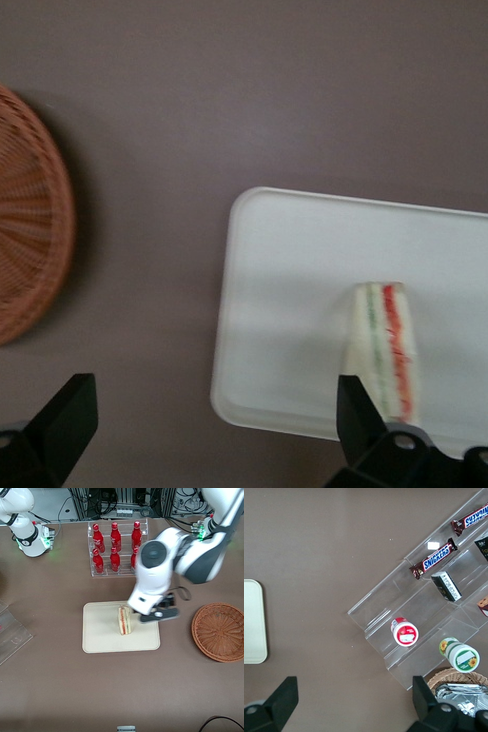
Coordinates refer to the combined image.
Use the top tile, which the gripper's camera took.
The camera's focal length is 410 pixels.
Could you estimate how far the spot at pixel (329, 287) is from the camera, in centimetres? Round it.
43 cm.
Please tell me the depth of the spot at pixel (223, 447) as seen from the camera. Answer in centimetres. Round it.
47 cm.
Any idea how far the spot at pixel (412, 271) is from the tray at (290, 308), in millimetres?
134 mm.
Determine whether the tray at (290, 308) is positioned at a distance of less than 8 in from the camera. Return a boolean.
False
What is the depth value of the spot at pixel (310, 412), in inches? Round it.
18 in.
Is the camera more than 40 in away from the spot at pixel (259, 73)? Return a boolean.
False
